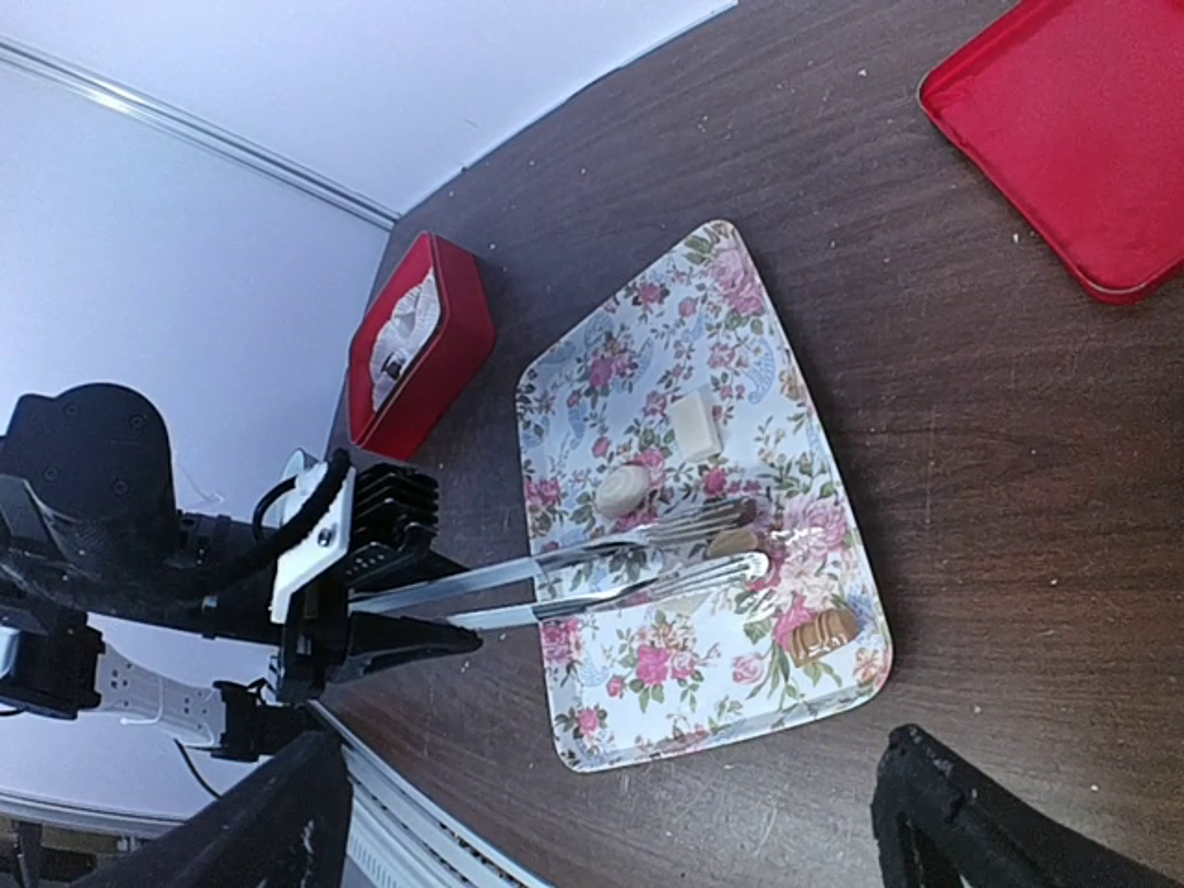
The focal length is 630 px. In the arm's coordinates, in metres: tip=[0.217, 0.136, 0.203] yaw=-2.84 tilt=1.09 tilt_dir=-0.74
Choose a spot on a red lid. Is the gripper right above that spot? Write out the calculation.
Red lid: at (1085, 137)
Spot straight below the gripper: (941, 716)
Error right in the image ≈ 0.153 m
Error up in the image ≈ 0.238 m
Image right, in the arm's axes = (cos(yaw), sin(yaw)) = (cos(-2.84), sin(-2.84)) = (-0.955, -0.297)
Image up, in the arm's axes = (-sin(yaw), cos(yaw)) = (0.297, -0.955)
Move = error right × image right + error up × image up = 0.153 × (-0.955, -0.297) + 0.238 × (0.297, -0.955) = (-0.075, -0.273) m
New position = tip + move = (0.217, 0.136) + (-0.075, -0.273) = (0.142, -0.137) m
Distance to move = √((-0.075)² + (-0.273)²) = 0.283 m
Lined up (within 0.02 m)? 0.283 ≥ 0.02, so no
